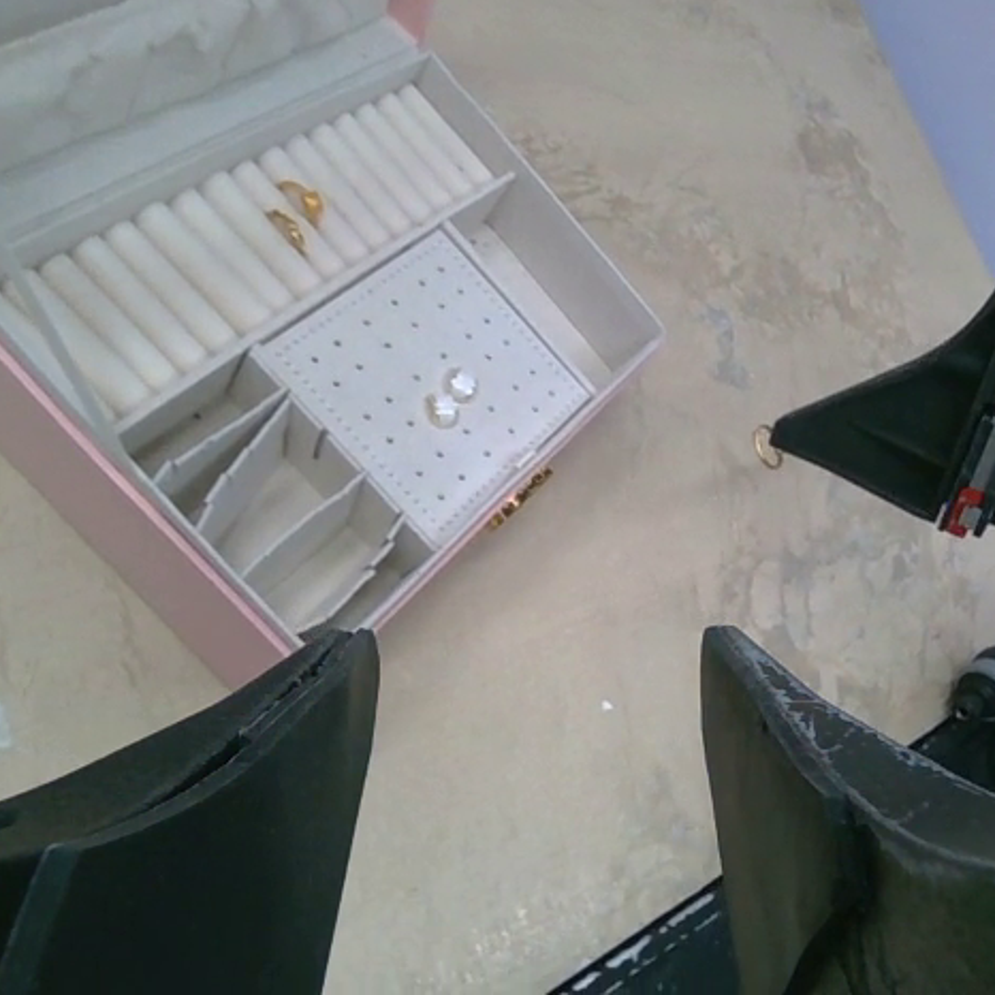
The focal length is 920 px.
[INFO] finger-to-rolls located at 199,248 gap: 0.252 m.
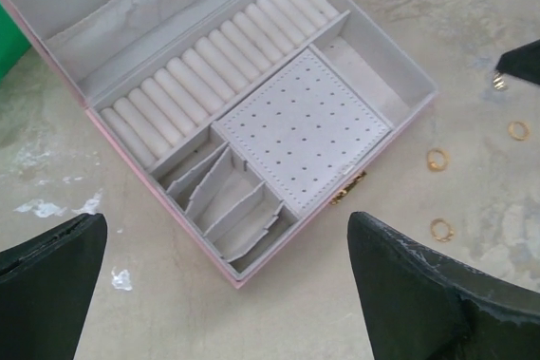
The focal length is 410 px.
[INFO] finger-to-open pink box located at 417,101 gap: 0.270 m.
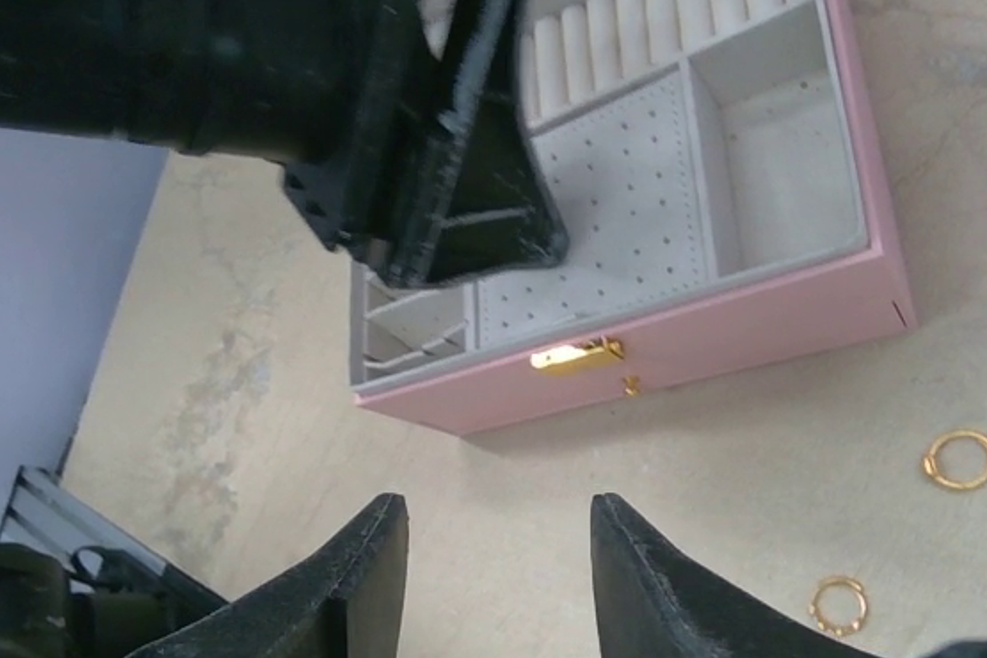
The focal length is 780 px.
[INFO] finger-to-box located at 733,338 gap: 0.179 m.
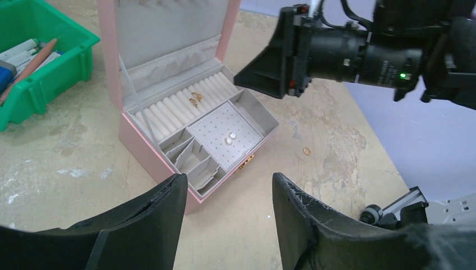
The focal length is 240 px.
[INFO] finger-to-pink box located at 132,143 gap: 0.276 m.
